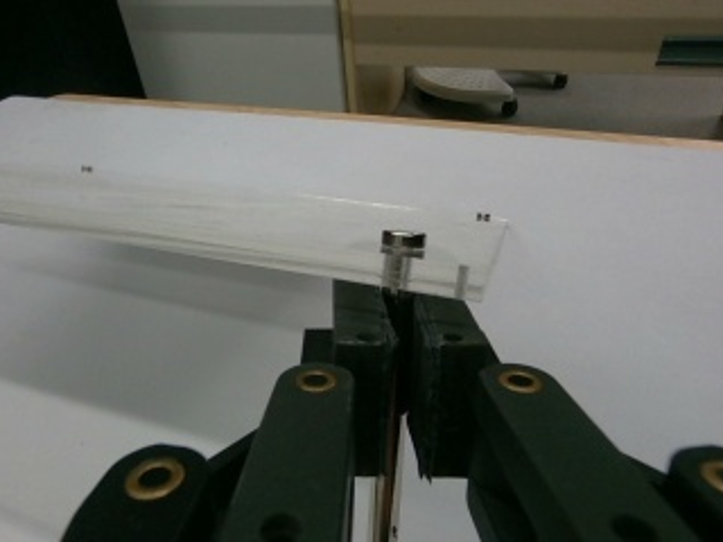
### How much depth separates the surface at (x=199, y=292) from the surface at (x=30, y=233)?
roughly 5.6 cm

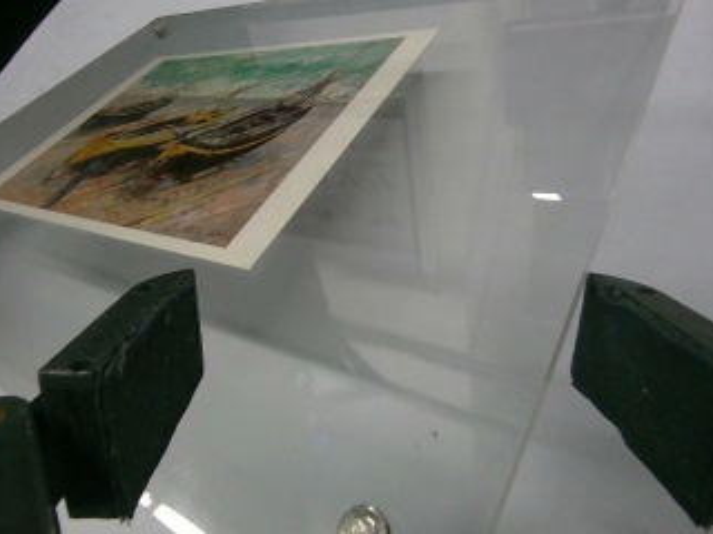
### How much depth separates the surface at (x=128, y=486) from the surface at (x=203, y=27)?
roughly 25.9 cm

